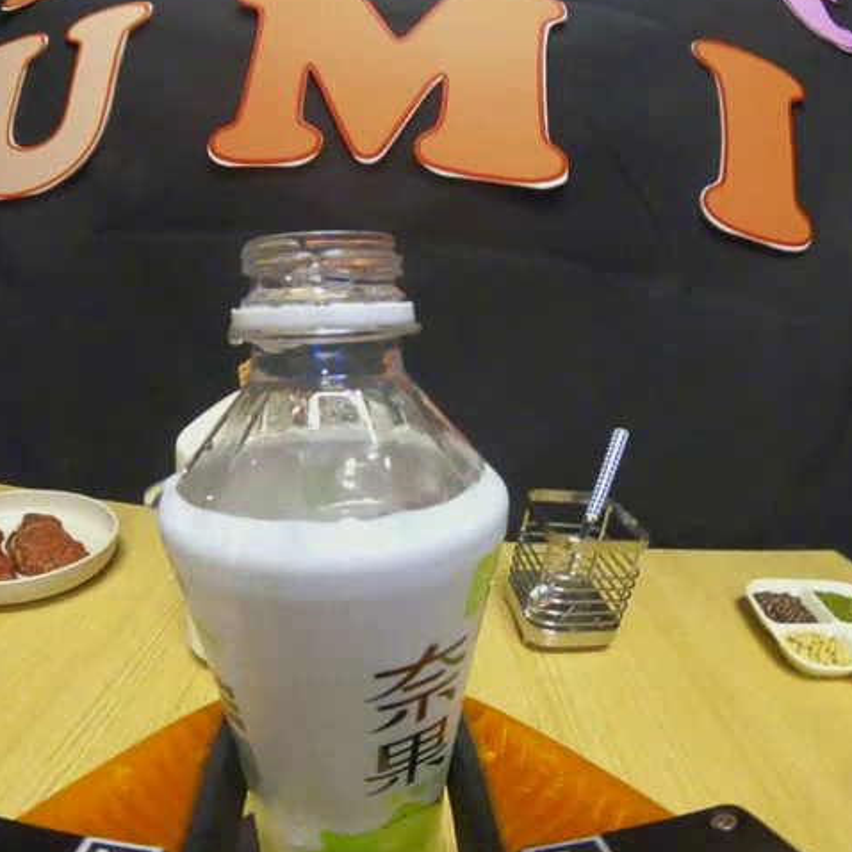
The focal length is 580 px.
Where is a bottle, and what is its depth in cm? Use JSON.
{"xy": [339, 499], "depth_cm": 8.3}
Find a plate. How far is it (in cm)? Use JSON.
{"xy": [93, 526], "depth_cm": 44.6}
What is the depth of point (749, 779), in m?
0.20
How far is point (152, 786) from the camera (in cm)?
9.7
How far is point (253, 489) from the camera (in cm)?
8.6
